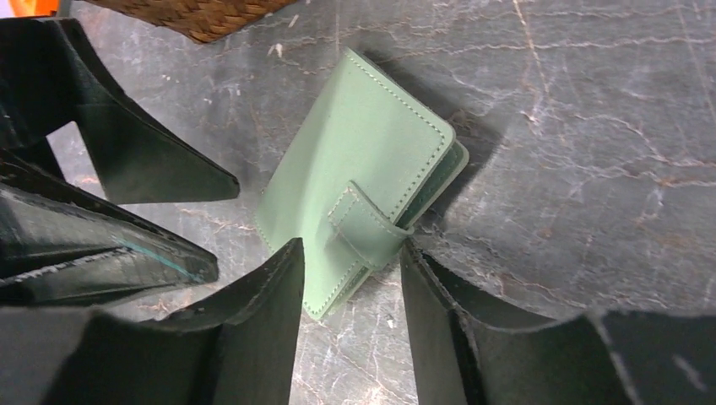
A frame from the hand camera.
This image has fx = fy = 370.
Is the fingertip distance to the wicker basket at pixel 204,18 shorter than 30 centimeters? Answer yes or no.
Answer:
Yes
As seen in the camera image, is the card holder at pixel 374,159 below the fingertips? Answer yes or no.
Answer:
No.
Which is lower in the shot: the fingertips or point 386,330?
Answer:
Point 386,330 is lower in the shot.
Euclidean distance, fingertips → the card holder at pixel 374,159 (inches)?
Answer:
The card holder at pixel 374,159 is 1.4 inches away.
